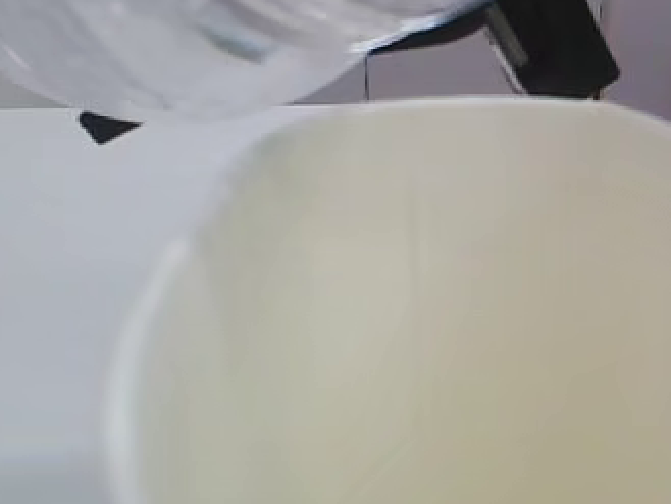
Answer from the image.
Measure the straight-line distance from the spot at pixel [72, 329] to the spot at pixel [113, 186]. Answer in centimetres. Digits only. 10.9
Depth to the spot at pixel [78, 152], please. Answer in centimetres. Digits only. 49.2
Estimate how far from the lens the spot at pixel [149, 156] is. Answer in centimetres. Digits only. 48.5
depth from camera for the spot at pixel [72, 329]
Answer in centimetres. Digits only. 36.6
Tell me the distance from the viewpoint to the spot at pixel [5, 407]. Answer in centimetres. Digits only. 33.1
The spot at pixel [113, 186] — depth? Answer in centimetres. Digits only. 46.0
Say whether the spot at pixel [37, 127] is located less than 25 centimeters from the camera that shot this. nope
distance camera the spot at pixel [633, 21]
Answer in centimetres. Digits only. 171.9
